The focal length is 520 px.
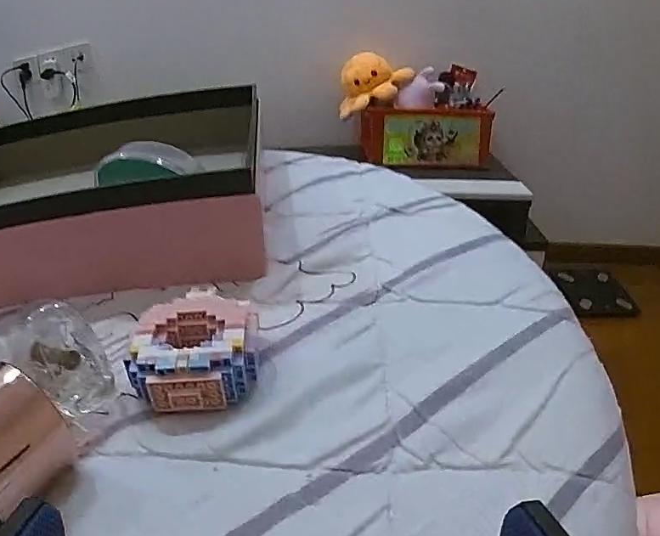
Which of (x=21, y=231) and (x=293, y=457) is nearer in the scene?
(x=293, y=457)

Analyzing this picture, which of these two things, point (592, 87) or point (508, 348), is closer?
point (508, 348)

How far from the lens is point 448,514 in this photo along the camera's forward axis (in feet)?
0.45

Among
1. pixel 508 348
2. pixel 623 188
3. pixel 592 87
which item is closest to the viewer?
pixel 508 348

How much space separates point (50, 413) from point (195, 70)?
1323 millimetres

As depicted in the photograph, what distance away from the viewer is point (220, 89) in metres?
0.42

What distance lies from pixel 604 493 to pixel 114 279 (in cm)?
23.3

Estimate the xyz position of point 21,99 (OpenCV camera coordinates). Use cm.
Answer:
(-84.5, -51.6, 125.0)

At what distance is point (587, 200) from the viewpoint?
5.191ft

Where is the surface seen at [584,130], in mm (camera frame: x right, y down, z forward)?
(790, -452, 1460)

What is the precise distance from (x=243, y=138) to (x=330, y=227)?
0.18 meters

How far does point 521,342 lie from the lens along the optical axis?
0.21m

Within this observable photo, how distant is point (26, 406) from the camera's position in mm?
135

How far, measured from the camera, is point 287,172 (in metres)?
0.38

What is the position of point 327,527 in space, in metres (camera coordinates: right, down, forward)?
(0.000, 0.072, 0.134)

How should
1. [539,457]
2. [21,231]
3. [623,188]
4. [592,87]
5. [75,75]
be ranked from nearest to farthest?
[539,457], [21,231], [75,75], [592,87], [623,188]

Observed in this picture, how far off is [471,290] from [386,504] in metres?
0.12

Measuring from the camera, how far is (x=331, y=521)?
0.14m

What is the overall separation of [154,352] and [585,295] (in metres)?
1.56

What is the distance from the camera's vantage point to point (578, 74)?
53.99 inches

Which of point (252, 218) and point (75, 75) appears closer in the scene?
point (252, 218)

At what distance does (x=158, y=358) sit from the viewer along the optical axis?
6.78 inches

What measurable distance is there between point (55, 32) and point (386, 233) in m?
1.34
